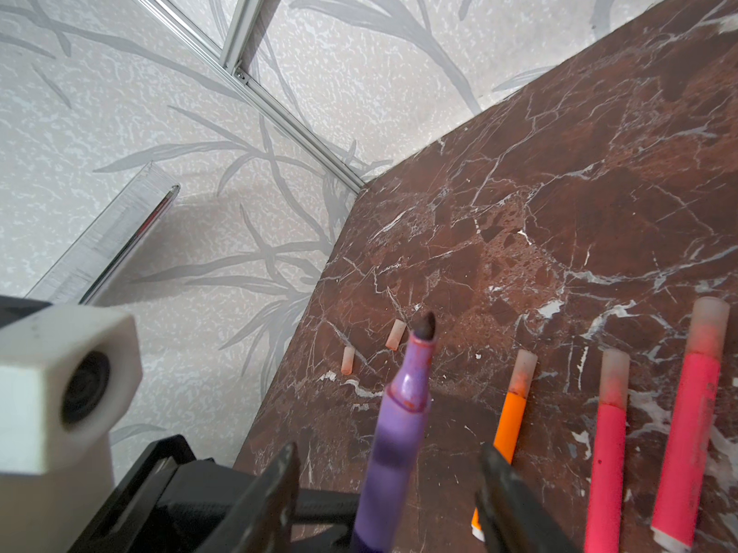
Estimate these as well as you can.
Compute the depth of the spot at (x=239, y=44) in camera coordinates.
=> 64.2 centimeters.
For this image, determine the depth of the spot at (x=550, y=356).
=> 24.8 centimeters.
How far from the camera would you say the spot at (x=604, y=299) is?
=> 23.8 centimeters.
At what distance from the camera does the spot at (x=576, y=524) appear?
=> 18.7 centimeters.
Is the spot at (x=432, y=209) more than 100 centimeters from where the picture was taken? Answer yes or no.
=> No.
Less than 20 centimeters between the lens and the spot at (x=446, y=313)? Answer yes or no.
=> No.
